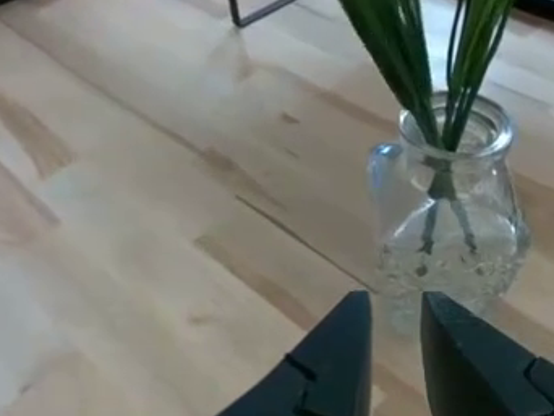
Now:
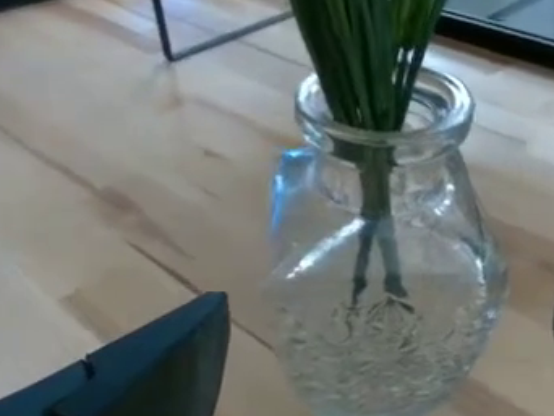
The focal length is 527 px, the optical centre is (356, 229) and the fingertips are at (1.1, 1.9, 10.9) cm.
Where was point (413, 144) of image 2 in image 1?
[473, 161]
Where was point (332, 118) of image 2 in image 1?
[425, 142]
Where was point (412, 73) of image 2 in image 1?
[470, 100]
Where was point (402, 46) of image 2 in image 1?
[463, 86]
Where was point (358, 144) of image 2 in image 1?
[438, 158]
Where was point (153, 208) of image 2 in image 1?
[249, 167]
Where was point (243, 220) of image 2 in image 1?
[323, 178]
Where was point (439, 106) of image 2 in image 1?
[490, 126]
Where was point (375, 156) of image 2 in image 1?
[447, 164]
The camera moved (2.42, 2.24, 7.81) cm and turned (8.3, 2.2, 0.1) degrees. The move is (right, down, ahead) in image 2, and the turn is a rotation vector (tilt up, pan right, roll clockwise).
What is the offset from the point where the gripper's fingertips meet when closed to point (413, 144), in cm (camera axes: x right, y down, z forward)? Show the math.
In image 1: (473, 161)
Lens distortion: small
Corrected for the turn = (473, 161) rotated by (-8.3, -2.2, -0.1) degrees = (451, 238)
Shift in y = 238 − 144 = 94 px
Pixels from centre = 238 − 229 = 9 px
Depth = (focal length × move down − pixels from centre × move ahead) / shift = (527 × 2.24 − 9 × 7.81) / 94 = (1180.48 − 70.29) / 94 = 1110.19 / 94 = 11.8 cm
Right of the camera = (x − centre x) × depth / focal length = (413 − 356) × 11.8 / 527 = 1.3 cm
Down from the camera = (y − centre y) × depth / focal length = (144 − 229) × 11.8 / 527 = -1.9 cm
From the fingertips = (right, down, depth) − fingertips = (1.3, -1.9, 11.8) − (1.1, 1.9, 10.9) = (0.2, -3.8, 0.9) cm
Between the fingers? no
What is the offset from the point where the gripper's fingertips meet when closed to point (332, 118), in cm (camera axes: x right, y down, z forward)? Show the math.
In image 1: (425, 142)
Lens distortion: small
Corrected for the turn = (425, 142) rotated by (-8.3, -2.2, -0.1) degrees = (404, 219)
Shift in y = 219 − 118 = 101 px
Pixels from centre = 219 − 229 = -10 px
Depth = (focal length × move down − pixels from centre × move ahead) / shift = (527 × 2.24 − (-10) × 7.81) / 101 = (1180.48 − (-78.1)) / 101 = 1258.58 / 101 = 12.5 cm
Right of the camera = (x − centre x) × depth / focal length = (332 − 356) × 12.5 / 527 = -0.6 cm
Down from the camera = (y − centre y) × depth / focal length = (118 − 229) × 12.5 / 527 = -2.6 cm
From the fingertips = (right, down, depth) − fingertips = (-0.6, -2.6, 12.5) − (1.1, 1.9, 10.9) = (-1.7, -4.5, 1.6) cm
Between the fingers? no
